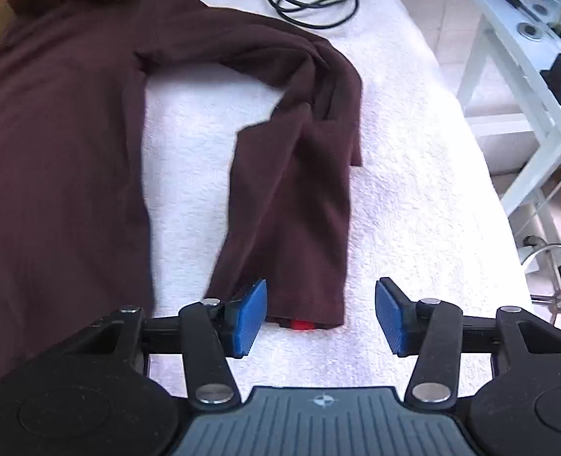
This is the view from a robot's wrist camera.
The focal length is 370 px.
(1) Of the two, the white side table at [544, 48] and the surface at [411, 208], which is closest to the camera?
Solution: Looking at the white side table at [544, 48] and the surface at [411, 208], what sits nearer the lens is the surface at [411, 208].
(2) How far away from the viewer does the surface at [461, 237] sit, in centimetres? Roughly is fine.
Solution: From where the picture was taken, the surface at [461, 237] is about 17cm away.
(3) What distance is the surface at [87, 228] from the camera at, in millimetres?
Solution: From where the picture was taken, the surface at [87, 228] is about 207mm away.
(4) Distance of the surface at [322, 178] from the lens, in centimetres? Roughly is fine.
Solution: In camera coordinates, the surface at [322, 178] has a depth of 19cm.
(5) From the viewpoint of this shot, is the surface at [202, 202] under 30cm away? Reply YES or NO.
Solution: YES
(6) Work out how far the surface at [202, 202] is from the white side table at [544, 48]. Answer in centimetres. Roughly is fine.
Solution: The vector from the surface at [202, 202] to the white side table at [544, 48] has a length of 30cm.
